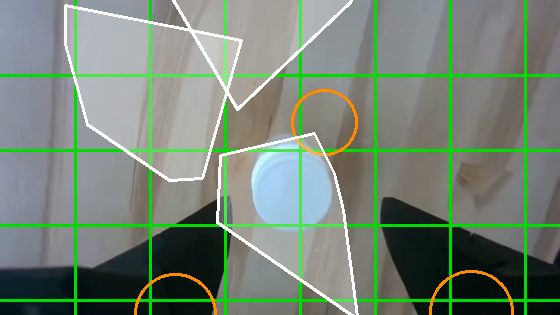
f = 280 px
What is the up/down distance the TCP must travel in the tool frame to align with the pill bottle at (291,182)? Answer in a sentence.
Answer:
In the end effector's frame, the pill bottle at (291,182)'s up/down displacement from the approach line is 0.7 centimeters up.
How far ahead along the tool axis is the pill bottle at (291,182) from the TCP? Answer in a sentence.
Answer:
For the fingertips to be even with the pill bottle at (291,182), the arm must advance 1.0 centimeters.
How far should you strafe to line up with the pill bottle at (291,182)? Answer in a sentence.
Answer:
The left/right displacement of the pill bottle at (291,182) relative to the tool tip is 0.6 centimeters left.
